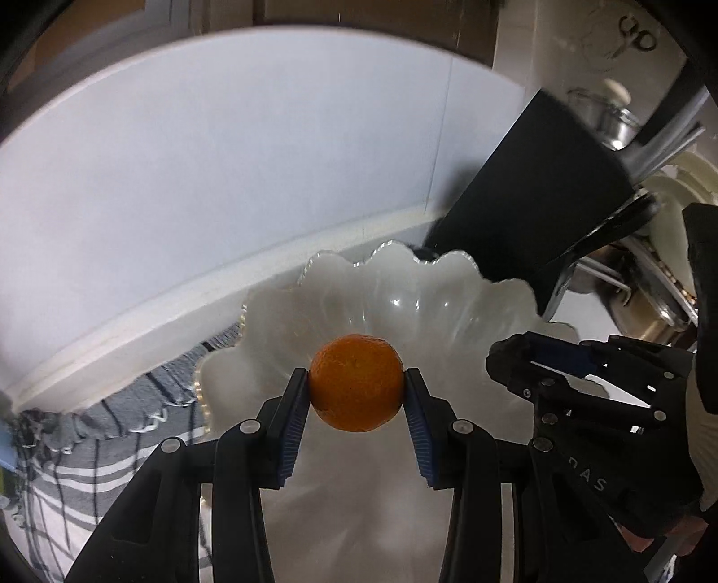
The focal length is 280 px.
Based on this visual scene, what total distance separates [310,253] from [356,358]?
16.9 cm

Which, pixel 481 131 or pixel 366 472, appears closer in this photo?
pixel 366 472

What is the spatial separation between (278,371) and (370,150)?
204 mm

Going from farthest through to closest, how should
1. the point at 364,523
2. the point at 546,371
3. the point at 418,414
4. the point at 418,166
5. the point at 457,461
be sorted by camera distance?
the point at 418,166 > the point at 364,523 > the point at 546,371 > the point at 418,414 > the point at 457,461

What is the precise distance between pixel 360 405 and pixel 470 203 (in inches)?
8.85

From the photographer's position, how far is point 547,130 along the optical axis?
0.457 ft

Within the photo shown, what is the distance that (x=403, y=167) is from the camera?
0.258m

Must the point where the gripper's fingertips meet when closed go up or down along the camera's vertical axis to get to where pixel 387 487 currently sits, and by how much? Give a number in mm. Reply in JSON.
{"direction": "down", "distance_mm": 90}

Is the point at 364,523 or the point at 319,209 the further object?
the point at 319,209

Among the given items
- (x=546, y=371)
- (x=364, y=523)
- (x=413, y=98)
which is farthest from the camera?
(x=413, y=98)

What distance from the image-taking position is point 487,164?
20.4 centimetres

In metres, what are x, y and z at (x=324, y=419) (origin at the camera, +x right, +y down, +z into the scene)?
(-0.013, 0.047, 0.107)

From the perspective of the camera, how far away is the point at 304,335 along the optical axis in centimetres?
20.6

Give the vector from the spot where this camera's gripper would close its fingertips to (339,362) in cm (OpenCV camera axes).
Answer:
(-0.7, -1.2, -2.2)

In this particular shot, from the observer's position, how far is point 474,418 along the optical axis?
193mm

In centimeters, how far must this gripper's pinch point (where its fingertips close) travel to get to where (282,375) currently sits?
8.2

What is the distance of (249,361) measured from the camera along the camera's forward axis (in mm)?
173

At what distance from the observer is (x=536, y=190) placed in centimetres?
17.4

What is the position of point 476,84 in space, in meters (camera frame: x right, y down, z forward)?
(0.138, -0.252, 0.218)

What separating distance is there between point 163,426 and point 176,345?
2.95 inches

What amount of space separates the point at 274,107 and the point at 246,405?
20.6cm

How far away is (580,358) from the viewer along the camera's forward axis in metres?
0.116

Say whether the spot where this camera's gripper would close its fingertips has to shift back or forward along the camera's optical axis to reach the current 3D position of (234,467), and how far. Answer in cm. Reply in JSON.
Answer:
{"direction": "back", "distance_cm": 7.4}

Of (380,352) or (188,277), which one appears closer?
(380,352)

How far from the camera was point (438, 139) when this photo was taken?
0.834 feet

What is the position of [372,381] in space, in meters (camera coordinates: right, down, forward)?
(0.006, 0.030, 0.104)

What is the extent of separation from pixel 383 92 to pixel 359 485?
0.307 meters
